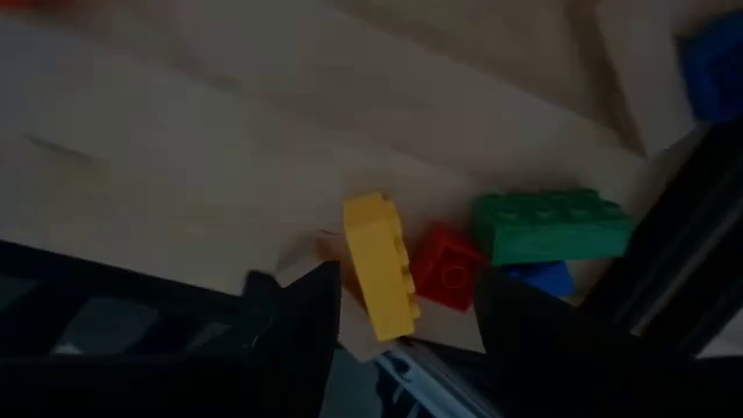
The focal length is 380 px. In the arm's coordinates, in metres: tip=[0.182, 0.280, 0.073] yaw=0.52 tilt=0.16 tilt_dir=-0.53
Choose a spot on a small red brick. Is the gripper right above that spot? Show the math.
Small red brick: pixel (447, 266)
Spot straight below the gripper: (384, 171)
Error right in the image ~ 0.029 m
Error up in the image ~ -0.041 m
Image right, in the arm's axes = (cos(yaw), sin(yaw)) = (cos(0.52), sin(0.52)) = (0.868, 0.497)
Image up, in the arm's axes = (-sin(yaw), cos(yaw)) = (-0.497, 0.868)
Move = error right * image right + error up * image up = 0.029 * (0.868, 0.497) + (-0.041) * (-0.497, 0.868) = (0.046, -0.021) m
Target = tip + move = (0.182, 0.280) + (0.046, -0.021) = (0.228, 0.259) m
Length of the move = sqrt(0.046**2 + (-0.021)**2) = 0.051 m
Lined up (within 0.02 m)? 0.051 >= 0.02, so no
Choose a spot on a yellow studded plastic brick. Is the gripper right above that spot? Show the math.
Yellow studded plastic brick: pixel (382, 266)
Spot straight below the gripper: (384, 171)
Error right in the image ~ -0.004 m
Error up in the image ~ -0.029 m
Image right, in the arm's axes = (cos(yaw), sin(yaw)) = (cos(0.52), sin(0.52)) = (0.868, 0.497)
Image up, in the arm's axes = (-sin(yaw), cos(yaw)) = (-0.497, 0.868)
Move = error right * image right + error up * image up = -0.004 * (0.868, 0.497) + (-0.029) * (-0.497, 0.868) = (0.011, -0.027) m
Target = tip + move = (0.182, 0.280) + (0.011, -0.027) = (0.193, 0.253) m
Length of the move = sqrt(0.011**2 + (-0.027)**2) = 0.029 m
Lined up (within 0.02 m)? 0.029 >= 0.02, so no
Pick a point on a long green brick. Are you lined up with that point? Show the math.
Long green brick: pixel (552, 226)
Spot straight below the gripper: (384, 171)
Error right in the image ~ 0.070 m
Error up in the image ~ -0.016 m
Image right, in the arm's axes = (cos(yaw), sin(yaw)) = (cos(0.52), sin(0.52)) = (0.868, 0.497)
Image up, in the arm's axes = (-sin(yaw), cos(yaw)) = (-0.497, 0.868)
Move = error right * image right + error up * image up = 0.070 * (0.868, 0.497) + (-0.016) * (-0.497, 0.868) = (0.069, 0.021) m
Target = tip + move = (0.182, 0.280) + (0.069, 0.021) = (0.251, 0.301) m
Length of the move = sqrt(0.069**2 + 0.021**2) = 0.072 m
Lined up (within 0.02 m)? 0.072 >= 0.02, so no
